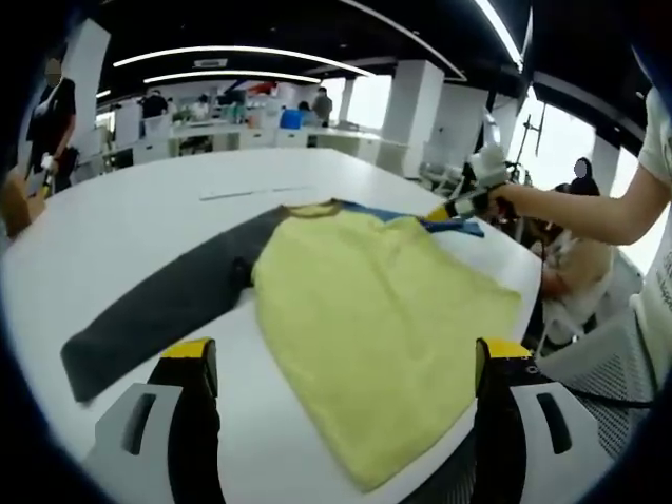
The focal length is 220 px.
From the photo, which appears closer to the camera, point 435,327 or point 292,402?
point 292,402

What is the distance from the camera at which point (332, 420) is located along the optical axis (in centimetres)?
14.0

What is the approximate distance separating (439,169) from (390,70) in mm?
3307

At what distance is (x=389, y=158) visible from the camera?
3.845 meters

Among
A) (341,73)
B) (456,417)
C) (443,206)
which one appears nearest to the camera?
(456,417)

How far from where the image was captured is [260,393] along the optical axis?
0.490ft

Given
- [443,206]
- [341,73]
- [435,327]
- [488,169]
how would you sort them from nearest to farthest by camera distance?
[435,327], [488,169], [443,206], [341,73]

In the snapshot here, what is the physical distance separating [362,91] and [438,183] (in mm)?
3825

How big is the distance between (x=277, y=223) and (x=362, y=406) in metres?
0.310

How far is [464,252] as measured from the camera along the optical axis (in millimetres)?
406

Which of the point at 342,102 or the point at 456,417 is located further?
the point at 342,102

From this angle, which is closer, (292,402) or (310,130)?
(292,402)

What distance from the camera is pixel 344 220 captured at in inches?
16.28

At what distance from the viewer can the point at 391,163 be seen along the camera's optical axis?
12.651 ft

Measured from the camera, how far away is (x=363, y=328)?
224 mm

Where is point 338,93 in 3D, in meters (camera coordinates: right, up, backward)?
(0.017, 4.618, -5.350)

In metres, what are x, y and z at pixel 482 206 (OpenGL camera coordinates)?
(0.261, 0.081, -0.332)

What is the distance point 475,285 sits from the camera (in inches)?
12.47

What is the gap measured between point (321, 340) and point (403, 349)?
8.4 centimetres

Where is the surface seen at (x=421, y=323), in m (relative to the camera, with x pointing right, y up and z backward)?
(0.099, -0.084, -0.240)

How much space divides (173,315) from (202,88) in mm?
6790

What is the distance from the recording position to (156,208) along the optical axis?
36.8 centimetres

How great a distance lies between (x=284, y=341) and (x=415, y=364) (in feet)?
0.425
